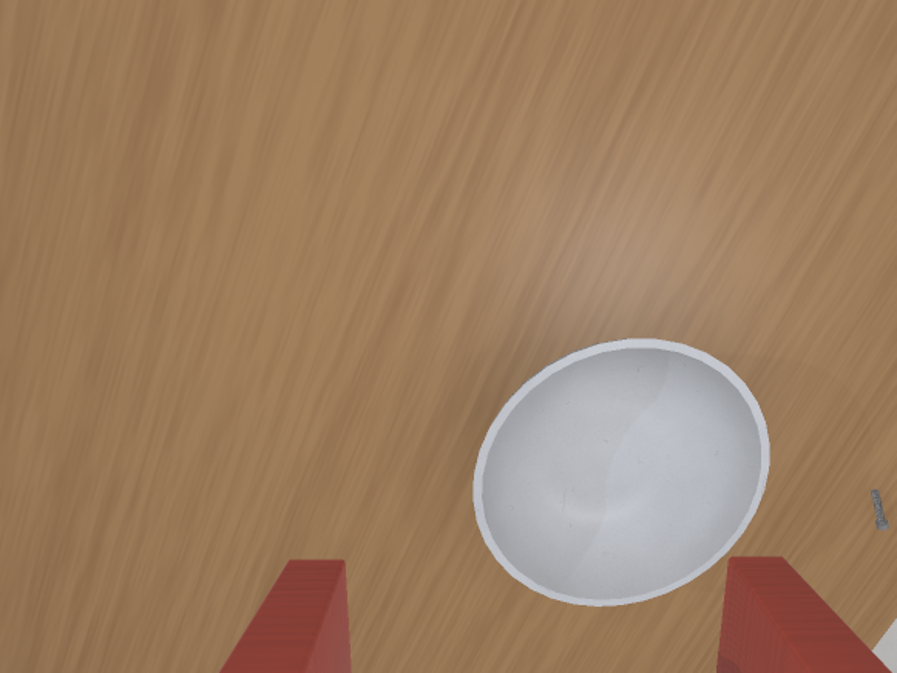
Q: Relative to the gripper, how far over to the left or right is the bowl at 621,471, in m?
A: 0.045 right
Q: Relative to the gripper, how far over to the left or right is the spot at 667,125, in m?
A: 0.052 right
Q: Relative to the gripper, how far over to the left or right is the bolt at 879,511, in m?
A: 0.157 right
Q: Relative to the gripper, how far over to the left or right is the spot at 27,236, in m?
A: 0.148 left
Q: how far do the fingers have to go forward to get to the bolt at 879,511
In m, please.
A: 0.147
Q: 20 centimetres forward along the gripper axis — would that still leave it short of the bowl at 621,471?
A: no
